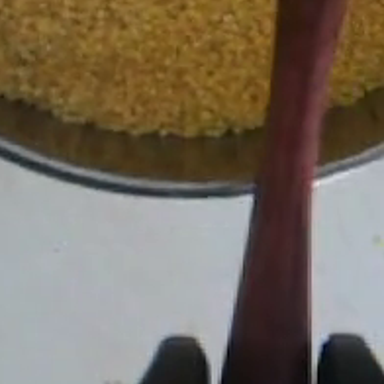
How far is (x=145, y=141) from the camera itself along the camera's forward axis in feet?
0.547

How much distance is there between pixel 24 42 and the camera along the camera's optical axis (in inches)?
6.23

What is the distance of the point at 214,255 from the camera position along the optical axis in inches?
8.99

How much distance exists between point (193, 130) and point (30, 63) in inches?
1.18

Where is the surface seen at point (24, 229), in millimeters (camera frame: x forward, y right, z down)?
(222, -37, 8)

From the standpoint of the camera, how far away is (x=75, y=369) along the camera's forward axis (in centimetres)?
23.4

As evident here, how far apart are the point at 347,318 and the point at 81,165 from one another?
10.9 centimetres

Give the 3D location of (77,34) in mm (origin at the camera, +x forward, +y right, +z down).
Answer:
(160, -19, -26)

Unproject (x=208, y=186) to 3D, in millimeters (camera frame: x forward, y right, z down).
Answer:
(154, 3, -1)

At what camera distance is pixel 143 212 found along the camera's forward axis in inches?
8.77

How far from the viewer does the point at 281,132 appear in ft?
0.368

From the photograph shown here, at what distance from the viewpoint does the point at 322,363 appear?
4.24 inches

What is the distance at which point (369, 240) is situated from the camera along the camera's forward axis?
232 millimetres

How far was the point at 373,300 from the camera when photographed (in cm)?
23.7

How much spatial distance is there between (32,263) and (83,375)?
0.031 meters
